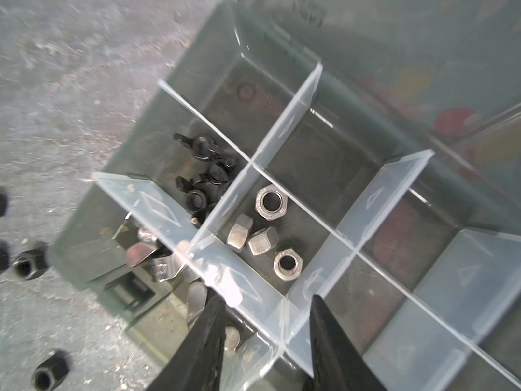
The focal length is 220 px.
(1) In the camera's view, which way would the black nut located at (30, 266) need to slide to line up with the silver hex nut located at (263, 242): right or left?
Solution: right
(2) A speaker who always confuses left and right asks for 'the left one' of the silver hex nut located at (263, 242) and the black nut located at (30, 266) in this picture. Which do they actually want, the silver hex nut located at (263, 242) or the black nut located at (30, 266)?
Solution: the silver hex nut
